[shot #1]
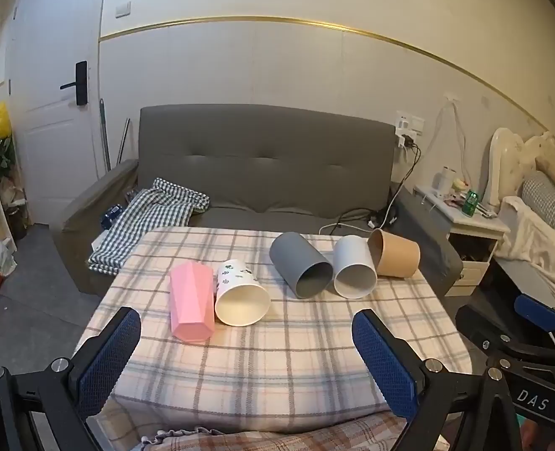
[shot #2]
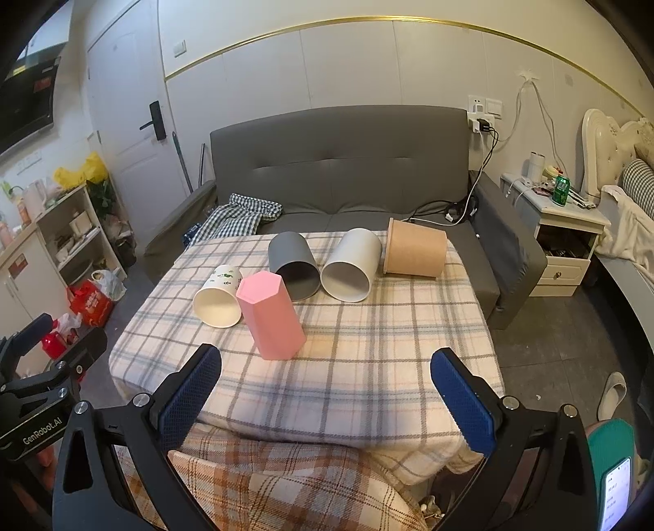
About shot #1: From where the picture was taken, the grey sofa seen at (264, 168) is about 1.068 metres away.
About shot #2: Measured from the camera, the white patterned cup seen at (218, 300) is 0.335 metres away.
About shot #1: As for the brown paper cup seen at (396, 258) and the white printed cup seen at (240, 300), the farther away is the brown paper cup.
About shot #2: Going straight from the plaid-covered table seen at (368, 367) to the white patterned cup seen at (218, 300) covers 0.223 metres.
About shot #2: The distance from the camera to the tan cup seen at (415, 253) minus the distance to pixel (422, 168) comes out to -0.547 metres.
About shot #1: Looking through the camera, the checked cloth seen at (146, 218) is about 0.841 metres away.
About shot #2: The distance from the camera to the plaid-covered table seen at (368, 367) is 0.271 metres.
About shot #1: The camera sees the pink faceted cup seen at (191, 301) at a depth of 0.291 metres.
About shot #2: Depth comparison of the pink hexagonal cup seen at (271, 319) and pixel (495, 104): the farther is pixel (495, 104).
